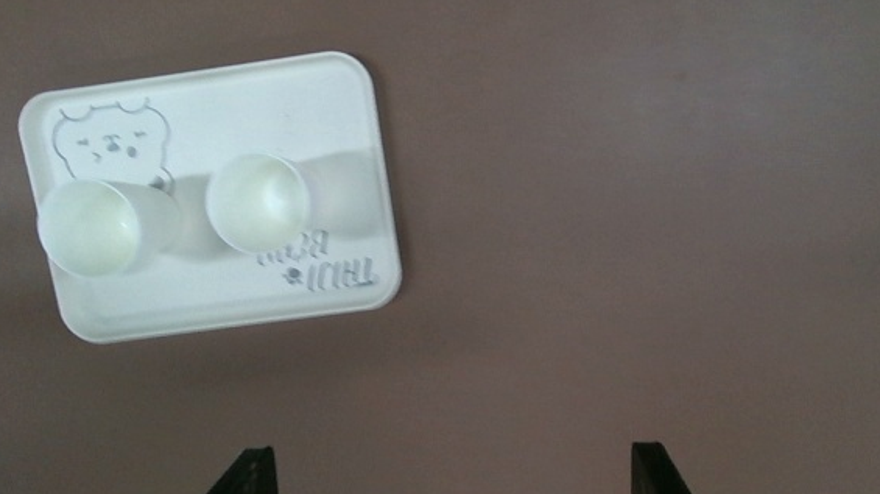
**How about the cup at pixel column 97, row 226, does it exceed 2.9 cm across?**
Yes

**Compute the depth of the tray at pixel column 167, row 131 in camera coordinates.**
About 52.4 cm

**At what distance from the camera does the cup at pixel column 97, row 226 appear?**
About 45.2 cm

